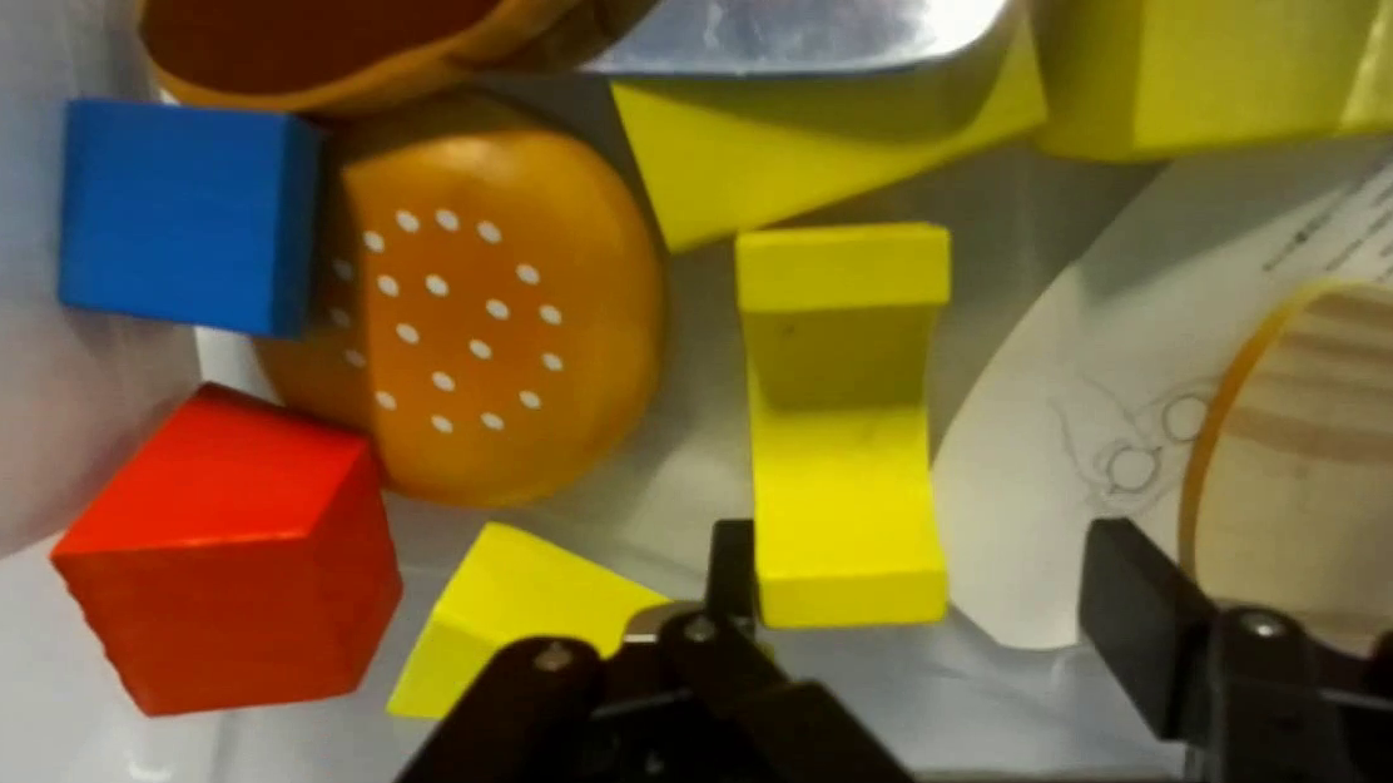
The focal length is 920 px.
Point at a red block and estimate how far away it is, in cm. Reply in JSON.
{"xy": [222, 559], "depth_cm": 13.5}
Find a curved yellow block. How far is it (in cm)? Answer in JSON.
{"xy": [1180, 77], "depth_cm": 12.8}
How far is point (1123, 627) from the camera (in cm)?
14.8
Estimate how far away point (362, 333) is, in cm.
14.4
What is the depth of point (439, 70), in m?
0.132
